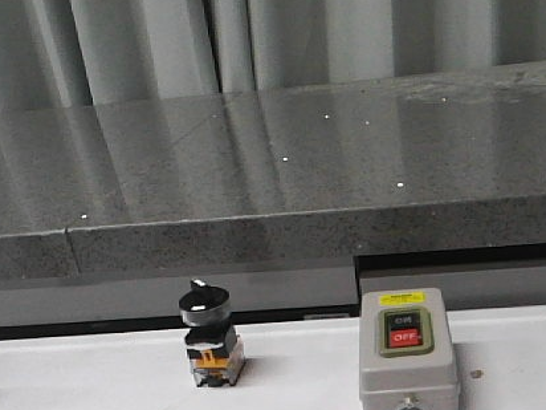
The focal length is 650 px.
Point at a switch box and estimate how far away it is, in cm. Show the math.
Pixel: (408, 366)
Endpoints: (361, 364), (453, 358)
Size in the image = √((453 − 361)² + (364 − 358)²) = 92 px
Actual size ≈ 5.4 cm
Depth = focal length × actual size / size in the image = 650 × 5.4 / 92 = 38.2 cm
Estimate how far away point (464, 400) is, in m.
0.420
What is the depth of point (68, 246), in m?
0.515
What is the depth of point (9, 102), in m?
1.115
